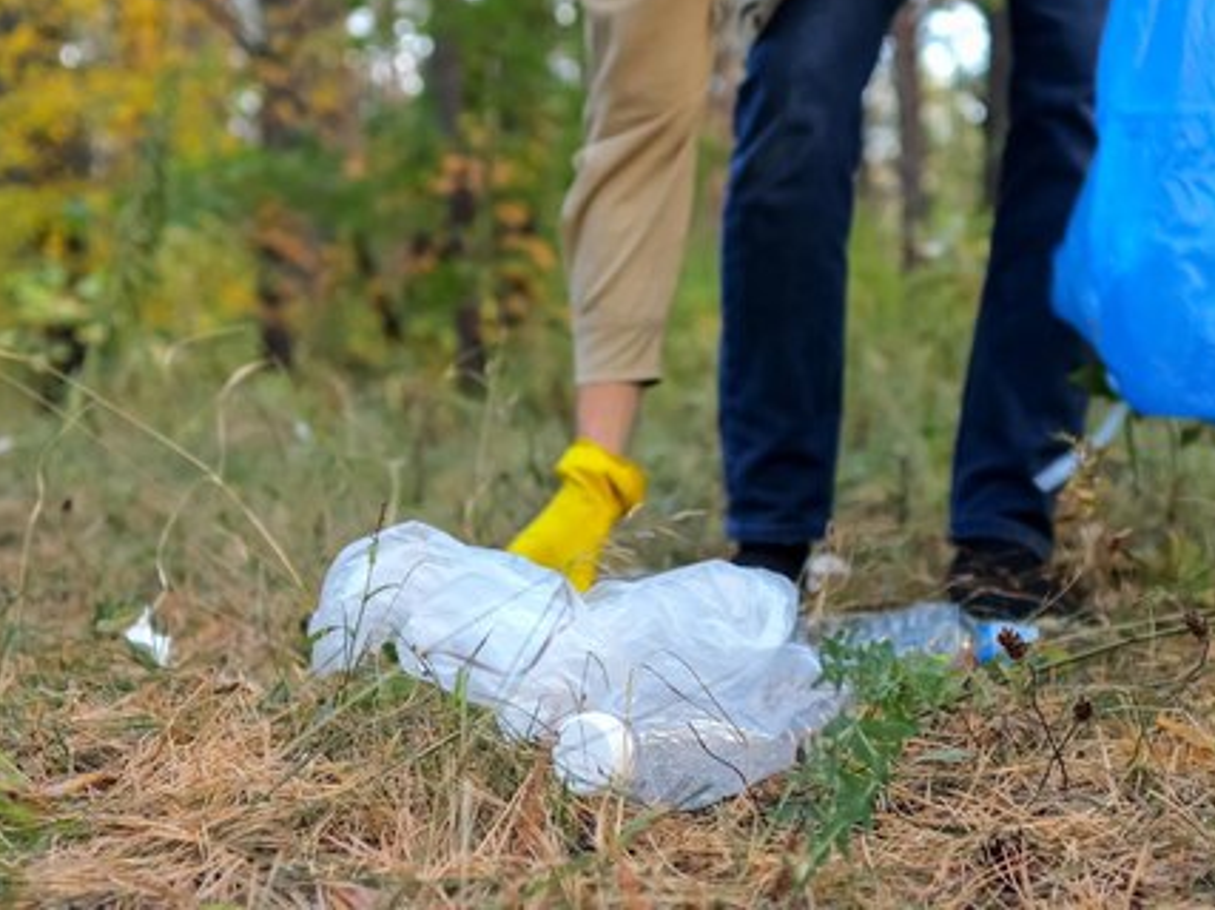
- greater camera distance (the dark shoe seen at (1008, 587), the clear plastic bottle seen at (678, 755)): dark shoe
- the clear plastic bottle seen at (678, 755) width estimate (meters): 0.07
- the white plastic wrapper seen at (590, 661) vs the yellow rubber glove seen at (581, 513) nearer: white plastic wrapper
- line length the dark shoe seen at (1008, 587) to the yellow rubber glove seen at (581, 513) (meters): 0.42
